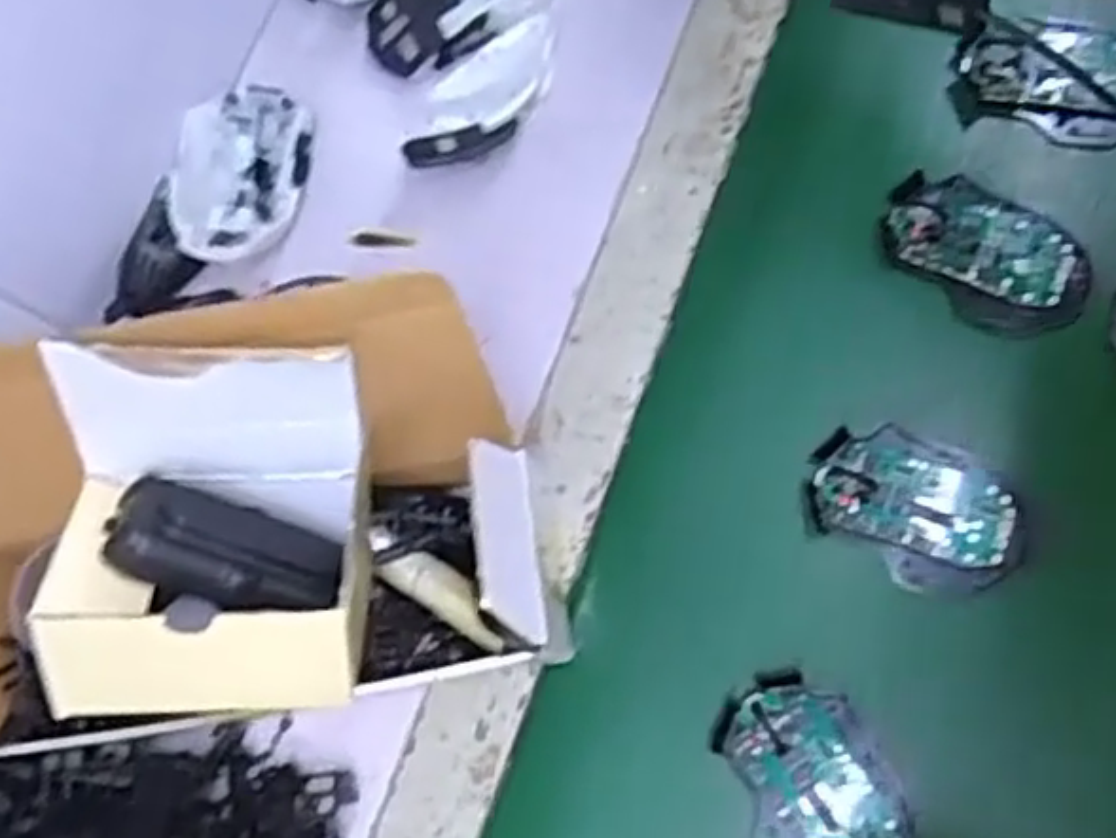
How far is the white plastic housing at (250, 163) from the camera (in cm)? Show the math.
Endpoints: (240, 86), (240, 262)
Real size ≈ 9.8 cm
Size in the image = 262 - 86 = 176 px
Focal length ≈ 1170 px
Distance from the camera = focal length · real size / size in the image = 1170 · 9.8 / 176 = 65.1 cm
